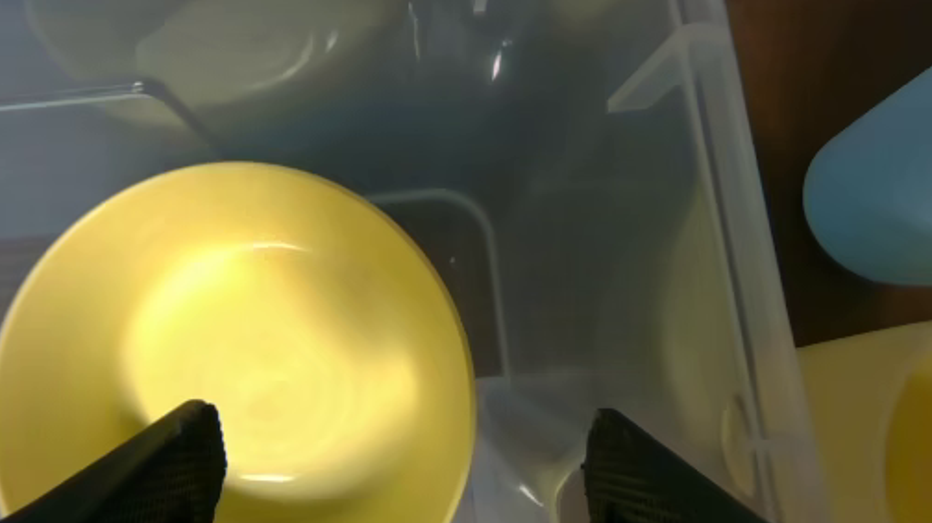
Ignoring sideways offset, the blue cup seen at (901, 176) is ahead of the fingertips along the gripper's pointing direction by 85 mm.
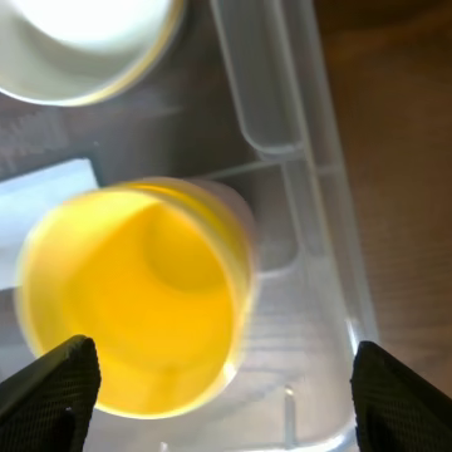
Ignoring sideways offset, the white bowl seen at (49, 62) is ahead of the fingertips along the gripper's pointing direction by 156 mm.
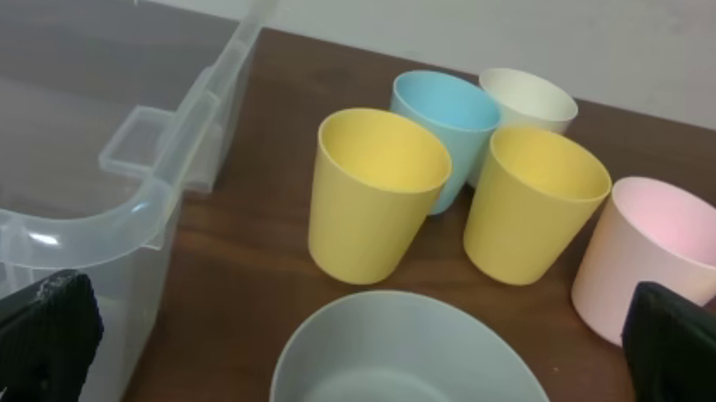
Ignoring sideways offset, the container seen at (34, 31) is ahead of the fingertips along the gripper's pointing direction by 282 mm.
